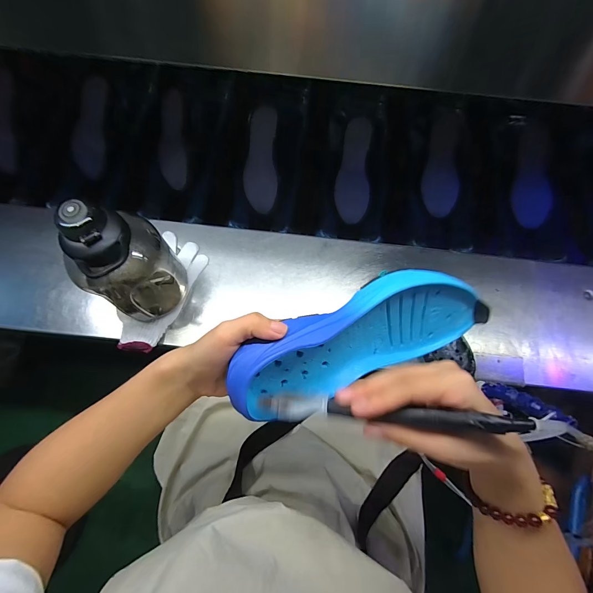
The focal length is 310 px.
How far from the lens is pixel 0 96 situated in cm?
68.1

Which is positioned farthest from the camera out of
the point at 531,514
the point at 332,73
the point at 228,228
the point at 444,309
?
the point at 332,73

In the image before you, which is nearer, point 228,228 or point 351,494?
point 351,494

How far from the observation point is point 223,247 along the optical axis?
1.960ft

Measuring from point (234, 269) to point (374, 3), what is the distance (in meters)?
0.583

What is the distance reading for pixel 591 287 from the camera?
58.8 cm

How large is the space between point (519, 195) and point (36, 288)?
0.989 m

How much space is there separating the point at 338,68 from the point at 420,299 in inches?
25.76

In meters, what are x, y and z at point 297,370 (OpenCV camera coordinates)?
(0.001, 0.064, 0.270)

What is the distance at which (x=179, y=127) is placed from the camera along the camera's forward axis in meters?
0.686

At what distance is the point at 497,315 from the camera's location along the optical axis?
22.83 inches

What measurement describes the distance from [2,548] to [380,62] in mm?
907

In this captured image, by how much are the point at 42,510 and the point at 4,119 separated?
0.837m

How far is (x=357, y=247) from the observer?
0.597 m

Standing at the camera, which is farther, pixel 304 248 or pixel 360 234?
pixel 360 234

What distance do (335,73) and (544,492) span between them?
805 millimetres

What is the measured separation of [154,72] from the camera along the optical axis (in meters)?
0.802

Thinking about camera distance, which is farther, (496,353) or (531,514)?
(496,353)

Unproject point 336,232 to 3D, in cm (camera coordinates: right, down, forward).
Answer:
(8.7, -13.9, 68.1)

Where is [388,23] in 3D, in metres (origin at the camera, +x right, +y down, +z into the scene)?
(0.182, -0.542, 0.624)

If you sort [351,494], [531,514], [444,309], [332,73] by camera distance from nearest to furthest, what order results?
[531,514] → [444,309] → [351,494] → [332,73]

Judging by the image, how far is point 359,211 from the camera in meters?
0.668

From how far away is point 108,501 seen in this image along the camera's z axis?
109.7 centimetres
